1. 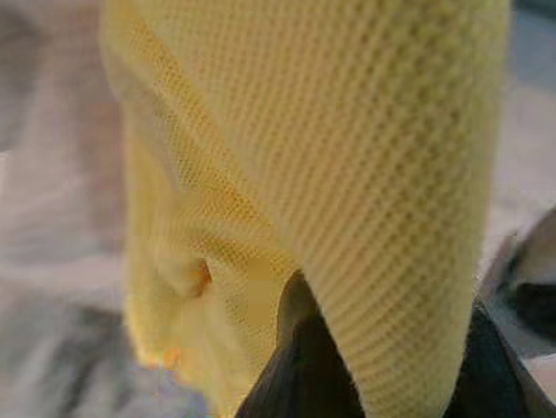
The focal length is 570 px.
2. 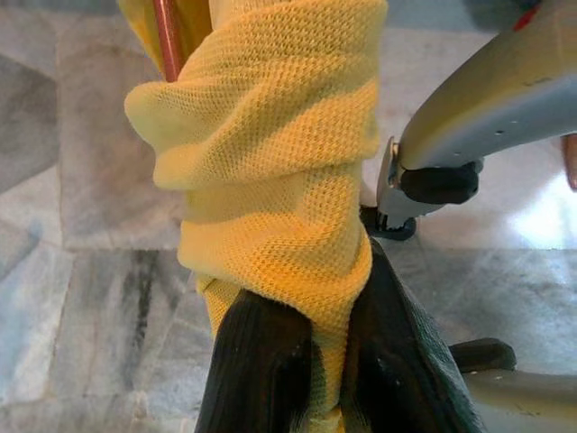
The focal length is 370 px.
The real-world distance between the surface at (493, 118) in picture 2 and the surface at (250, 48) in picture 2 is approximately 12 inches.
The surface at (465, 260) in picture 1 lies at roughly 2 inches from the camera.
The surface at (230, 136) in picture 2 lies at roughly 3 inches from the camera.
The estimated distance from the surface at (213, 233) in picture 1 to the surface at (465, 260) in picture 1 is 3 inches.
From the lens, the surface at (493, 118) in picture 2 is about 12 inches away.
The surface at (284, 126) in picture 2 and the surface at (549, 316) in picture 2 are 34 inches apart.
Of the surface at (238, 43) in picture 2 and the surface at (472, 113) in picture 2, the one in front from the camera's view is the surface at (238, 43) in picture 2.
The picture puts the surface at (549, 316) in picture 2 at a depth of 29 inches.
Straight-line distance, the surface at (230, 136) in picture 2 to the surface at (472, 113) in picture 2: 12 inches.
